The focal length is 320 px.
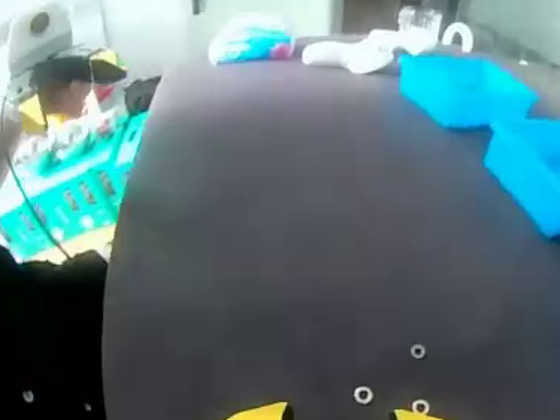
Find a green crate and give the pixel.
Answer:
[78, 169]

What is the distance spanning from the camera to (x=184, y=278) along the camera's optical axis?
21.2 cm

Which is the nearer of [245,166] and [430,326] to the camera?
[430,326]

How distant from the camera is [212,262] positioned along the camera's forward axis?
8.61 inches

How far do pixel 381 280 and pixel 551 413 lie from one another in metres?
0.15

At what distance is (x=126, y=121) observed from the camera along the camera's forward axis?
54.34 inches

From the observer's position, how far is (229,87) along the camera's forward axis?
0.43m

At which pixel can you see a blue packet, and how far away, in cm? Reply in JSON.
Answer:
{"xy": [251, 38], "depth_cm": 48.1}

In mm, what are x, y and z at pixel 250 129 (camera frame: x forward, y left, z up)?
(339, 35, 88)

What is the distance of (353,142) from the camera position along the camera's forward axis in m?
0.31

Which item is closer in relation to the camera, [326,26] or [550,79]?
[550,79]

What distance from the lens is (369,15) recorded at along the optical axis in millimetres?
1442

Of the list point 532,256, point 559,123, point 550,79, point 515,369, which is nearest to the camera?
point 515,369

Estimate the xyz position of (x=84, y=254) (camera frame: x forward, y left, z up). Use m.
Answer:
(0.406, 0.296, -0.051)

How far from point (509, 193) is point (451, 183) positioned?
0.06 metres

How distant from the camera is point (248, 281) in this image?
0.670 ft

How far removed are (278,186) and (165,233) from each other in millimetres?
101

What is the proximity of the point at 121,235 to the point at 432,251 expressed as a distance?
9.84 inches

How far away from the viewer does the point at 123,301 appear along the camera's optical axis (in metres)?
0.20

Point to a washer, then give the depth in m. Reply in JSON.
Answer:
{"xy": [363, 396], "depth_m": 0.144}
